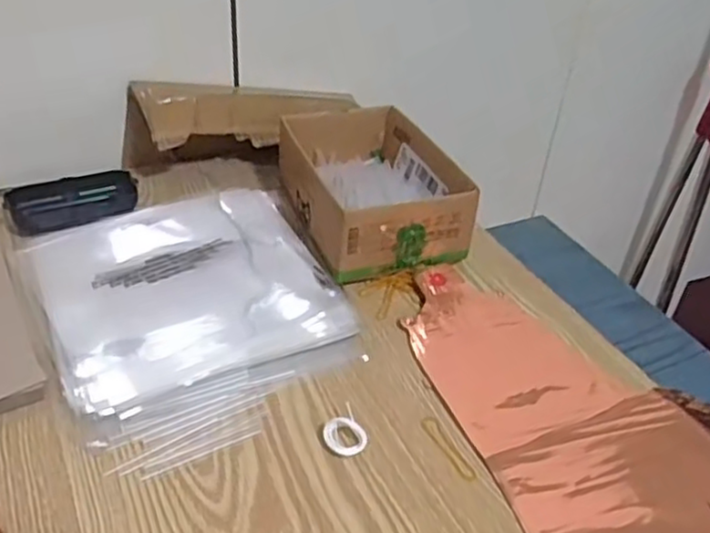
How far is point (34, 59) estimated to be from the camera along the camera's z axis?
2.326 ft

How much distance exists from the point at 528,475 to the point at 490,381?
8.2 centimetres

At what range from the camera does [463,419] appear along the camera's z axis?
478mm

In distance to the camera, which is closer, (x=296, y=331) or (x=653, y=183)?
(x=296, y=331)

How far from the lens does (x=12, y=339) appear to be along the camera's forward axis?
0.50 m

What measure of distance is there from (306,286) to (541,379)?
0.634 ft

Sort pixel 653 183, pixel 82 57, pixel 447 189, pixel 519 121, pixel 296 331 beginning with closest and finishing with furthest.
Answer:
pixel 296 331 → pixel 447 189 → pixel 82 57 → pixel 519 121 → pixel 653 183

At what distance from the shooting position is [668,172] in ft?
3.86

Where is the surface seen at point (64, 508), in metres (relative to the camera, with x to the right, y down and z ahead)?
(-0.170, 0.141, 0.406)

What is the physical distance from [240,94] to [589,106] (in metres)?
0.81

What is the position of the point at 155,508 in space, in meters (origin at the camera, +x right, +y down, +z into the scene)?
(-0.118, 0.143, 0.410)

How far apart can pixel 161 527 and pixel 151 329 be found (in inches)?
6.27

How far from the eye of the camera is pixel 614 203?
1.30 meters

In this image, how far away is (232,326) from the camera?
522mm

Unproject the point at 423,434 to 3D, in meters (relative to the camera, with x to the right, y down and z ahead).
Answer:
(0.046, 0.113, 0.468)

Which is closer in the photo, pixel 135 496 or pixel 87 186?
pixel 135 496

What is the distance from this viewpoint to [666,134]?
1.16 metres

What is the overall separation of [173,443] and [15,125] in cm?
43.6

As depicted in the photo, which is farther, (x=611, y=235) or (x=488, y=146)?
(x=611, y=235)

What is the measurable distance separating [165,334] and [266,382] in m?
0.09

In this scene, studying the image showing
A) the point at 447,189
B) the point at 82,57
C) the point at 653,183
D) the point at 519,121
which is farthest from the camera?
the point at 653,183

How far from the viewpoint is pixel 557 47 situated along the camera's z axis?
95.3 cm

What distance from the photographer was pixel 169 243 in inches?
23.58
